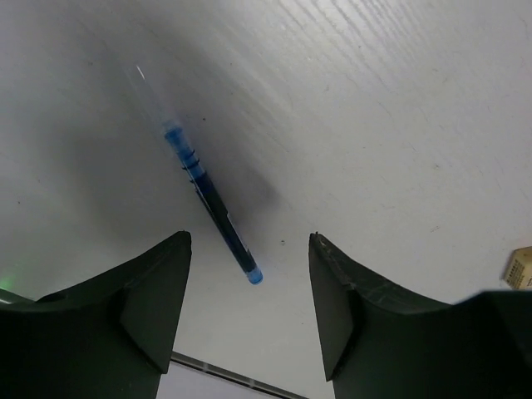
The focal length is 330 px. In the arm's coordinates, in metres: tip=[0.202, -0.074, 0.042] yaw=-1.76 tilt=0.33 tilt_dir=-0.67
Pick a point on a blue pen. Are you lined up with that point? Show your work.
Blue pen: at (199, 179)
Spot straight below the gripper: (240, 199)
Gap right in the picture ≈ -0.020 m
Gap up in the picture ≈ 0.015 m
Picture right, in the arm's axes = (cos(yaw), sin(yaw)) = (cos(-1.76), sin(-1.76)) = (-0.188, -0.982)
Picture up, in the arm's axes = (-sin(yaw), cos(yaw)) = (0.982, -0.188)
Move = gap right * picture right + gap up * picture up = -0.020 * (-0.188, -0.982) + 0.015 * (0.982, -0.188) = (0.018, 0.017) m
Goal = tip + move = (0.202, -0.074) + (0.018, 0.017) = (0.220, -0.057) m
Length of the move = sqrt(0.018^2 + 0.017^2) = 0.025 m
Lined up (within 0.02 m)? 0.025 >= 0.02, so no
